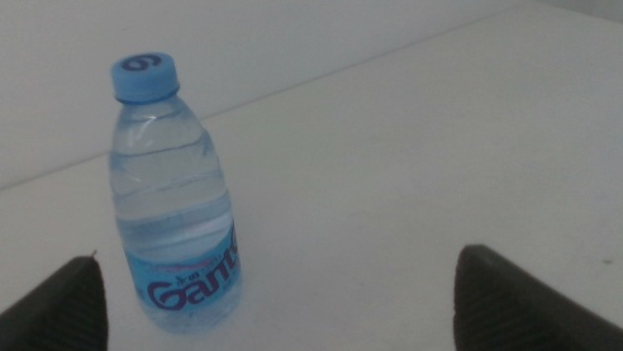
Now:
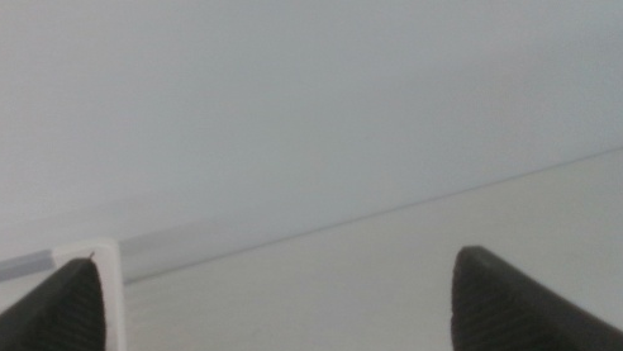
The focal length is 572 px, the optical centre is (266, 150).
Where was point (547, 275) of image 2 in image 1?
[353, 155]
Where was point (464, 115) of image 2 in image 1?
out of view
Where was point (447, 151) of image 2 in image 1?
[230, 37]
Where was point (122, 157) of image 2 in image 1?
out of view
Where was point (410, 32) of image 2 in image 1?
out of view
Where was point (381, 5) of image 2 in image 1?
out of view
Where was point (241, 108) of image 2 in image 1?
out of view
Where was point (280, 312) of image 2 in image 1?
[21, 252]
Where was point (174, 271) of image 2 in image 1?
out of view
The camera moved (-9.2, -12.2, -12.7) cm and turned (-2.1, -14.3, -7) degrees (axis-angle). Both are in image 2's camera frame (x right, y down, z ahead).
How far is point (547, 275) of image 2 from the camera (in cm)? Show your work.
In image 1: (353, 155)
Lens distortion: small
Corrected for the turn = (353, 155) rotated by (2.1, 14.3, 7) degrees = (508, 154)
Disparity in y = 154 − 275 = -121 px
Pixels from centre = 154 − 150 = 4 px
Depth = (focal length × move down − pixels from centre × move ahead) / disparity = (572 × (-12.2) − 4 × (-12.7)) / (-121) = (-6978.4 − (-50.8)) / (-121) = -6927.6 / (-121) = 57.3 cm
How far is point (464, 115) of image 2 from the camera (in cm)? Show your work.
In image 1: out of view, so can't triangulate
Depth ≈ 63.2 cm
